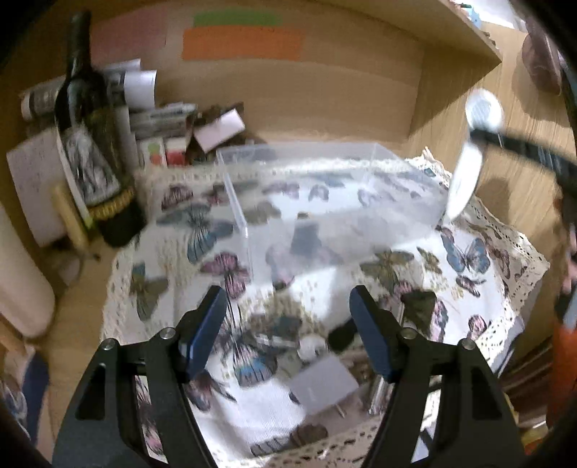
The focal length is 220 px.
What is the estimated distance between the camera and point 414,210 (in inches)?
8.31

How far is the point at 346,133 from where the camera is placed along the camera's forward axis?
43.6 centimetres

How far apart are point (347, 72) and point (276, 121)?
0.179 meters

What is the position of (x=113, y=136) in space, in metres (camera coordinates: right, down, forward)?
(-0.179, -0.099, 0.157)

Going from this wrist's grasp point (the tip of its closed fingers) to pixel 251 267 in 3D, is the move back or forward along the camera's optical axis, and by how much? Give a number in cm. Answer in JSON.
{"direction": "forward", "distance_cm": 4.4}

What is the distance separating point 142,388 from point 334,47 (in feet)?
1.758

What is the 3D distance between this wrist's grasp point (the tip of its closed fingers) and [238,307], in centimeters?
6.8

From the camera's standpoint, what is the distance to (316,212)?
0.287 metres

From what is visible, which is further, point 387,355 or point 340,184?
point 340,184

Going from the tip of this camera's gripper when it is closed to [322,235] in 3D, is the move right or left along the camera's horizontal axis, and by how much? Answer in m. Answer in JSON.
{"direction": "right", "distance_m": 0.027}

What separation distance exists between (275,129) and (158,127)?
0.228 m

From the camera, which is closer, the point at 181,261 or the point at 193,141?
the point at 181,261

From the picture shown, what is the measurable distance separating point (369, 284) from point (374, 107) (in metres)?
0.403

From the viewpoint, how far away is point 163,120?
213 mm

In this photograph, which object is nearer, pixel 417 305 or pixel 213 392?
pixel 213 392

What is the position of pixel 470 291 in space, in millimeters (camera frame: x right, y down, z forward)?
(227, 73, 200)

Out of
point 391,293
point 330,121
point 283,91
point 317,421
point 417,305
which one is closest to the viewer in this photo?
point 317,421

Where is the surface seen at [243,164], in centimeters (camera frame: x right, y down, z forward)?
(-5.8, -9.0, 27.6)

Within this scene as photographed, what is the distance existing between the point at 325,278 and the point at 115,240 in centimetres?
24.7

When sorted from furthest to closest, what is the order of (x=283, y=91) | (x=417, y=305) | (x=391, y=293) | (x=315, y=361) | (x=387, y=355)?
(x=283, y=91) > (x=391, y=293) > (x=417, y=305) > (x=315, y=361) > (x=387, y=355)

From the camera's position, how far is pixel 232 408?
0.113 metres

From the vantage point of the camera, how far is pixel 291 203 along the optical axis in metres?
0.298

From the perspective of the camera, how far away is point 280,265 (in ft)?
0.605

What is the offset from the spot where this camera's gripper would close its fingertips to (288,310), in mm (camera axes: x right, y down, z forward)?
(0, 31, 49)

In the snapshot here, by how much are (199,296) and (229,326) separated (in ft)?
0.130

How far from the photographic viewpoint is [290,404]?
120mm

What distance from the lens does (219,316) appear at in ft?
0.314
